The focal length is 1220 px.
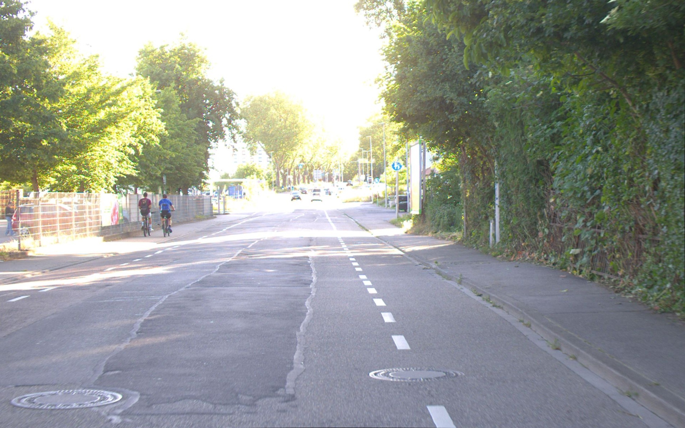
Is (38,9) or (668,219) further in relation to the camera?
(38,9)

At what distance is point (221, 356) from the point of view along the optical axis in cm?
1083

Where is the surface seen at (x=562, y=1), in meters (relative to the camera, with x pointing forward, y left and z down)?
(13.08, -2.37, -2.22)

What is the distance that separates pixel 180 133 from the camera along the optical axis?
6178 cm

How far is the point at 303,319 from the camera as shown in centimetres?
1380

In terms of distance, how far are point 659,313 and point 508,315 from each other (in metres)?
1.82

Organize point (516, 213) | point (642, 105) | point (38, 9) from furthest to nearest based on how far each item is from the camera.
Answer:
point (38, 9), point (516, 213), point (642, 105)

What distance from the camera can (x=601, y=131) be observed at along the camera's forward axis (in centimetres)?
1950

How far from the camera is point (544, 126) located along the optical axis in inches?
894

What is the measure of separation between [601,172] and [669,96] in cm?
528

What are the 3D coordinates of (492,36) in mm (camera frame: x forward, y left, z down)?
(13429, -1674, -1886)

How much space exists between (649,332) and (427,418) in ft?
13.9

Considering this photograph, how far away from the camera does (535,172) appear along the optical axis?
23.5m

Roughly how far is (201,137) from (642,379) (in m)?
67.6

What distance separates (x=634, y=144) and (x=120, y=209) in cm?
3373

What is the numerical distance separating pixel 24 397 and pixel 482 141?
21575 mm

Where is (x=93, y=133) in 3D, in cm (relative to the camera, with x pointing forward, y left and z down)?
(3253, 656, -201)

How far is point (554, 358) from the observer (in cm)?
1083

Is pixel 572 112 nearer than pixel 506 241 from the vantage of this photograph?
Yes

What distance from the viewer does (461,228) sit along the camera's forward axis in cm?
4221

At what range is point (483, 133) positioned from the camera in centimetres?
2773

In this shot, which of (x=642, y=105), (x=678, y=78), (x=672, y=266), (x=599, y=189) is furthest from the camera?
(x=599, y=189)

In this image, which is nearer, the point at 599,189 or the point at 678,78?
the point at 678,78
